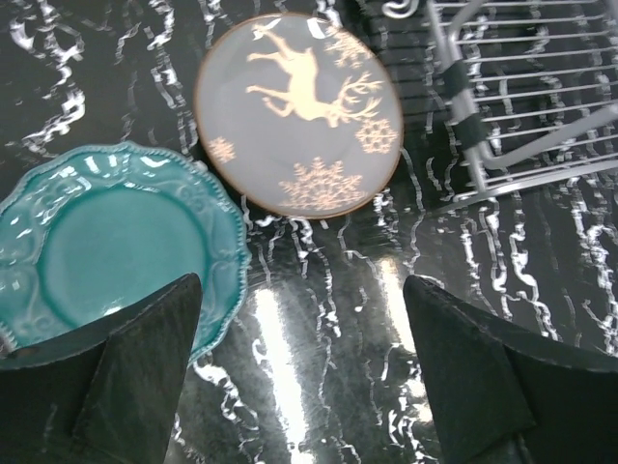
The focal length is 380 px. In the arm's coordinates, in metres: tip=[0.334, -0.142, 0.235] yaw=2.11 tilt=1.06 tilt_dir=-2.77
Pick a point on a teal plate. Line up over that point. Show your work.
Teal plate: at (106, 222)
Going straight down, the gripper lands at: (239, 291)
Gap right in the picture: about -0.117 m
Gap up in the picture: about 0.057 m
Picture right, in the arm's axes = (cos(yaw), sin(yaw)) = (cos(2.11), sin(2.11)) = (-0.513, 0.858)
Picture up, in the arm's axes = (-sin(yaw), cos(yaw)) = (-0.858, -0.513)
Move = gap right * picture right + gap up * picture up = -0.117 * (-0.513, 0.858) + 0.057 * (-0.858, -0.513) = (0.011, -0.130) m
Target = tip + move = (0.334, -0.142) + (0.011, -0.130) = (0.345, -0.272) m
Distance to move = sqrt(0.011^2 + (-0.130)^2) = 0.130 m
Lined up before moving (within 0.02 m)? 0.130 >= 0.02, so no
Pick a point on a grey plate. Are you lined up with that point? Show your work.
Grey plate: at (299, 110)
Going straight down, the gripper lands at: (239, 291)
Gap right in the picture: about 0.052 m
Gap up in the picture: about 0.184 m
Picture right, in the arm's axes = (cos(yaw), sin(yaw)) = (cos(2.11), sin(2.11)) = (-0.513, 0.858)
Picture up, in the arm's axes = (-sin(yaw), cos(yaw)) = (-0.858, -0.513)
Move = gap right * picture right + gap up * picture up = 0.052 * (-0.513, 0.858) + 0.184 * (-0.858, -0.513) = (-0.185, -0.050) m
Target = tip + move = (0.334, -0.142) + (-0.185, -0.050) = (0.149, -0.192) m
Distance to move = sqrt((-0.185)^2 + (-0.050)^2) = 0.192 m
Lined up (within 0.02 m)? 0.192 >= 0.02, so no
